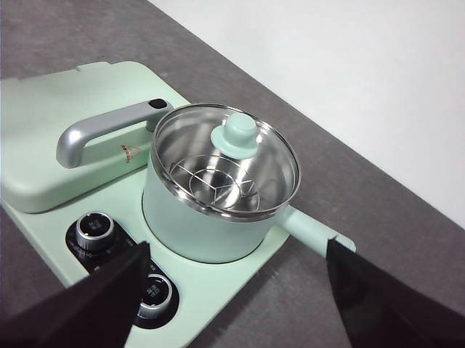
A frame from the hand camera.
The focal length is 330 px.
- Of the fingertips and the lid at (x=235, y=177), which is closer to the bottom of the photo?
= the fingertips
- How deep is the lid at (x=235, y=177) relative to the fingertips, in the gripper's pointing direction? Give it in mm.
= 265
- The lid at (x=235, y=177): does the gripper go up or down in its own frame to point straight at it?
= down
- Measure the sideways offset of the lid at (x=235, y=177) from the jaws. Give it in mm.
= 4 to the left
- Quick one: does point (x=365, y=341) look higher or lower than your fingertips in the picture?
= lower
